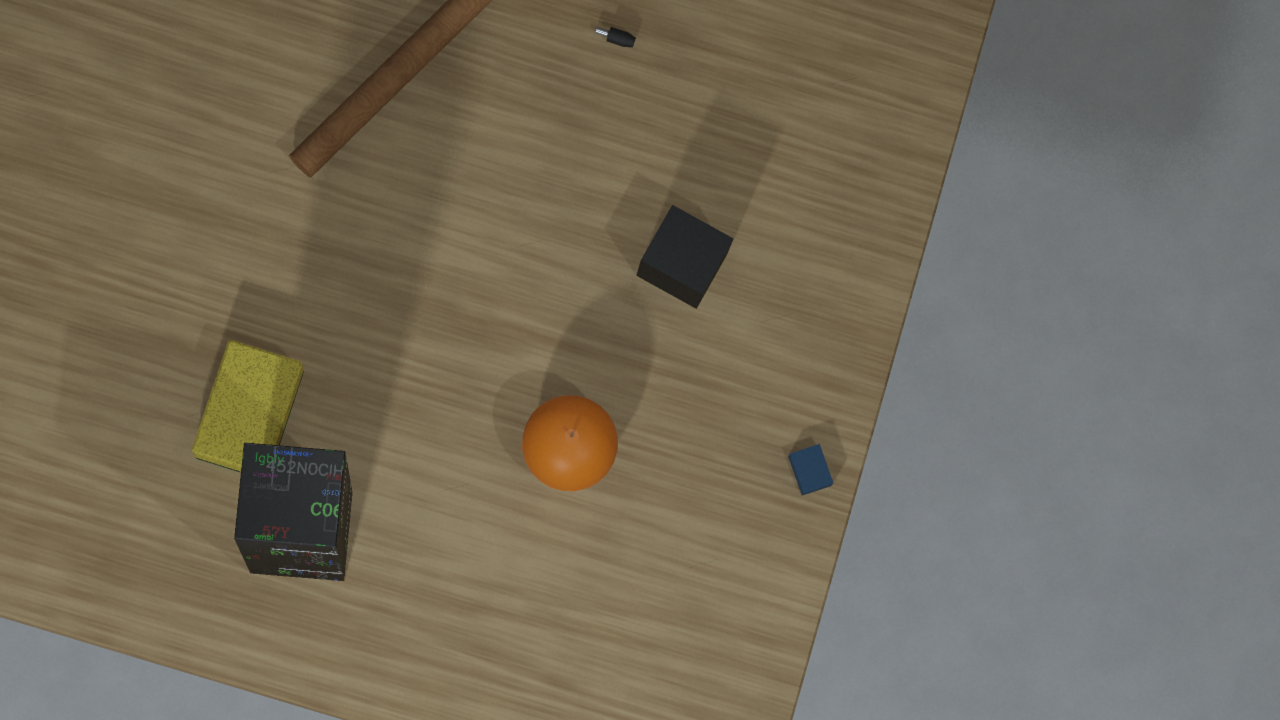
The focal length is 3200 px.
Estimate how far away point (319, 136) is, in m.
2.480
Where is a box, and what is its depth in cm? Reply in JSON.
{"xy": [294, 511], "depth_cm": 224.8}
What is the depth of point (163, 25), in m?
2.515
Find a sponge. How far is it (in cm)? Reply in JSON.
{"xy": [246, 404], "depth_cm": 242.9}
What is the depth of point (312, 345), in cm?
247.4
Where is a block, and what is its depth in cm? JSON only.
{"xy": [810, 469], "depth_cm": 246.6}
